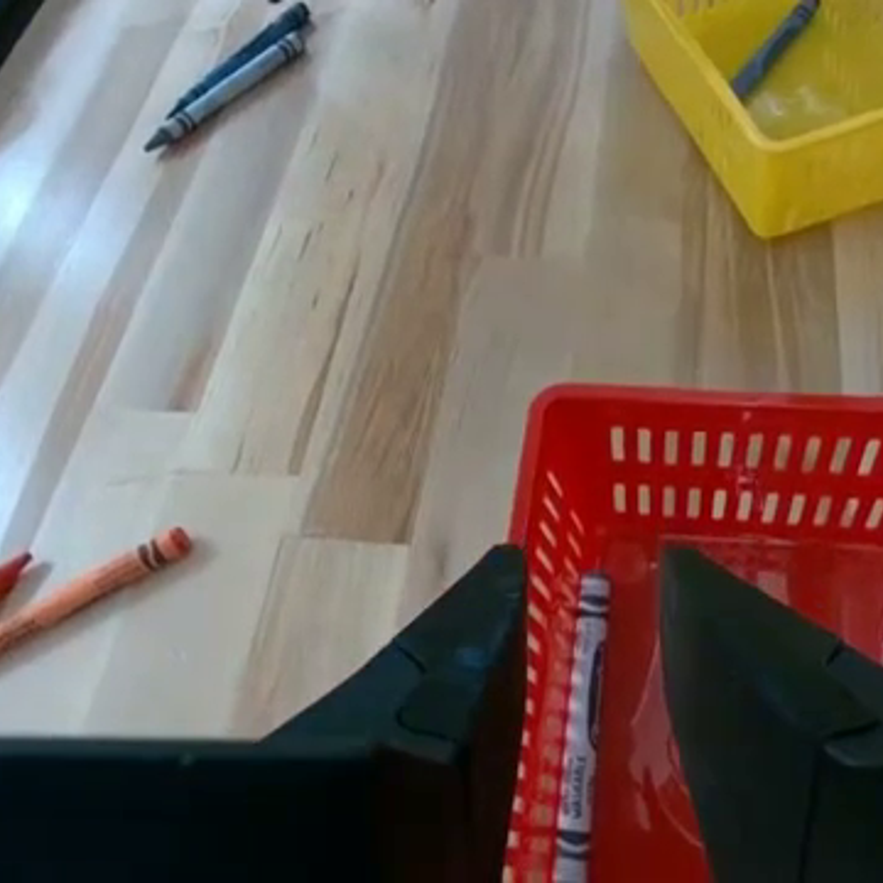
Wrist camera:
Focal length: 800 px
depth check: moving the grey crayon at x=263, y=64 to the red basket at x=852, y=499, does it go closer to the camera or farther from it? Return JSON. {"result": "closer"}
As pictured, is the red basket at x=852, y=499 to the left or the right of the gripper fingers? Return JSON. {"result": "right"}
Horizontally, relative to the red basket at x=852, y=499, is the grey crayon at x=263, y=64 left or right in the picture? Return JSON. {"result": "left"}
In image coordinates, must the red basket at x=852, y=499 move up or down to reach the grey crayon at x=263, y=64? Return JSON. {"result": "up"}
